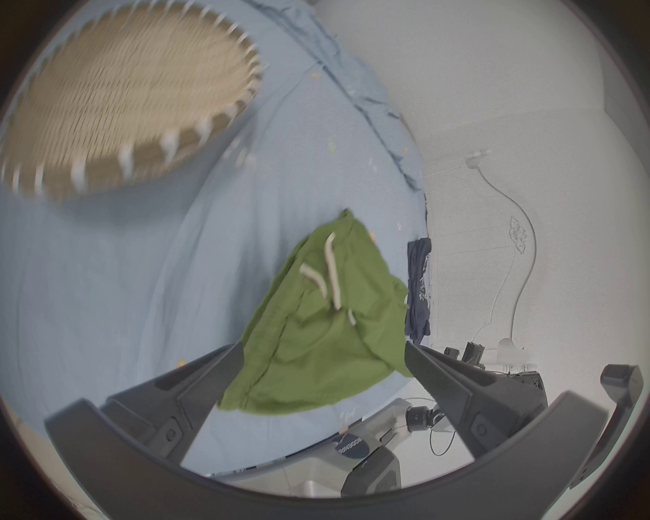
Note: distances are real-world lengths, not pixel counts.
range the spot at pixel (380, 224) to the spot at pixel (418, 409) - 59.5 centimeters
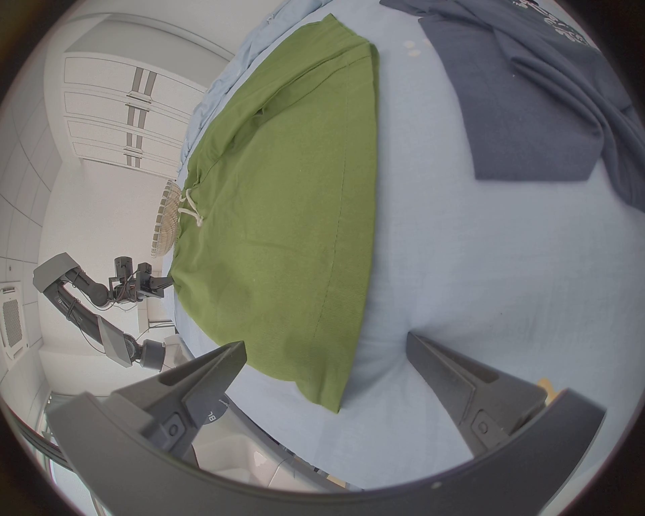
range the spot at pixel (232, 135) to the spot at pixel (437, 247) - 25.1 centimeters
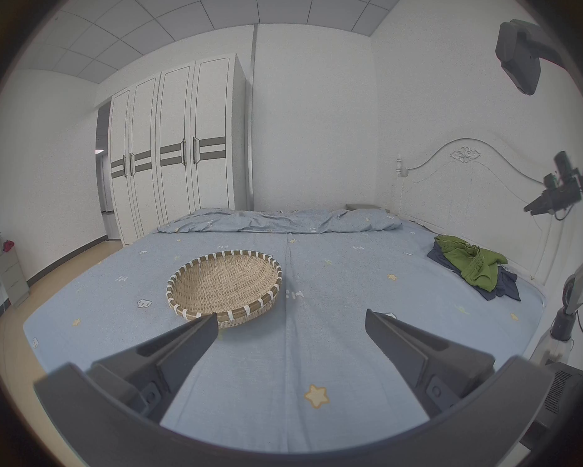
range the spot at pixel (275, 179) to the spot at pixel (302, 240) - 126.3 centimeters
